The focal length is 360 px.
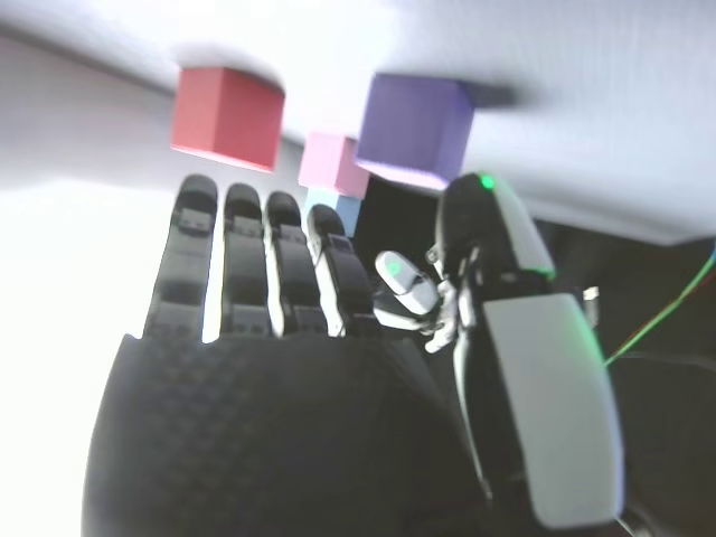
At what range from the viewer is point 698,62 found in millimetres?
108

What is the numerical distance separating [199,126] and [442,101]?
6.79 inches

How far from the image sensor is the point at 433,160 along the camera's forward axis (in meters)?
0.176

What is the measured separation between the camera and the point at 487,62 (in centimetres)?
14.7

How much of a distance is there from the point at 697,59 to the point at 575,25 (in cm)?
4.3

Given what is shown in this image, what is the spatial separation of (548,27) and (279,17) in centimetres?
10.8

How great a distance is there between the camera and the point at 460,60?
15.2cm

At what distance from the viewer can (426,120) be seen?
176 mm

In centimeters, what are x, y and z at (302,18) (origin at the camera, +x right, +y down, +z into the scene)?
(-2.4, -11.3, 14.5)

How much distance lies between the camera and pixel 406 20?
5.08 inches

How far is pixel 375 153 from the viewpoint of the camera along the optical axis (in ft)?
0.607

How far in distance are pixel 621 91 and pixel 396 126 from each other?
9.9cm

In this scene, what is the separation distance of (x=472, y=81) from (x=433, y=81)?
1.9cm

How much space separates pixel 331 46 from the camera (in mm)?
166

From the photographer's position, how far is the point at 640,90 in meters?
0.138

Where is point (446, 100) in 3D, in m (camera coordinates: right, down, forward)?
(0.043, -0.092, 0.172)

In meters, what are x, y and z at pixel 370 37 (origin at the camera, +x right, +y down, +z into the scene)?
(0.005, -0.108, 0.149)

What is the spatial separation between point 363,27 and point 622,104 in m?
0.121
